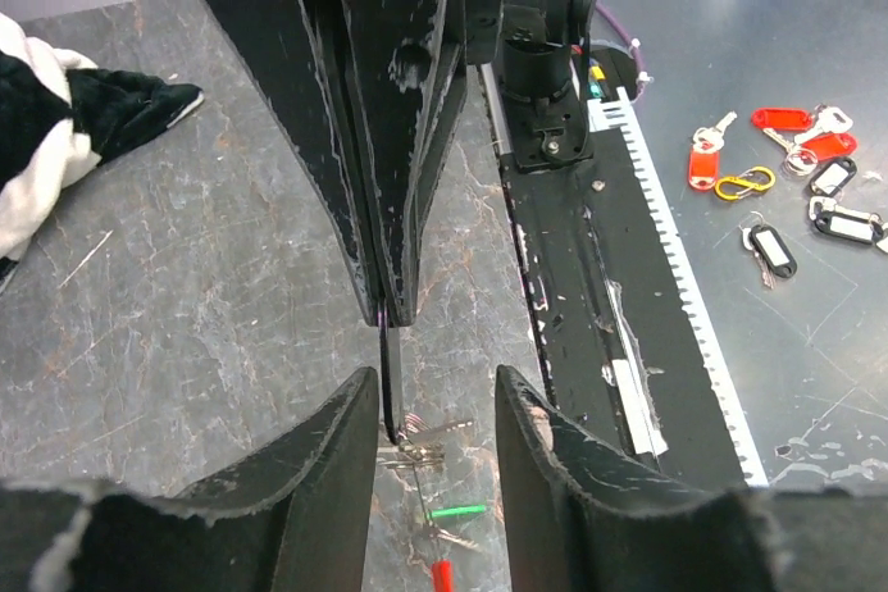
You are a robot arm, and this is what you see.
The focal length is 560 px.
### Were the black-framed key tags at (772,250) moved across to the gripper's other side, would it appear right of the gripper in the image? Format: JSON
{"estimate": "no"}

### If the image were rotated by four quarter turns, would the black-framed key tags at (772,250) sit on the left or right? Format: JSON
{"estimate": "right"}

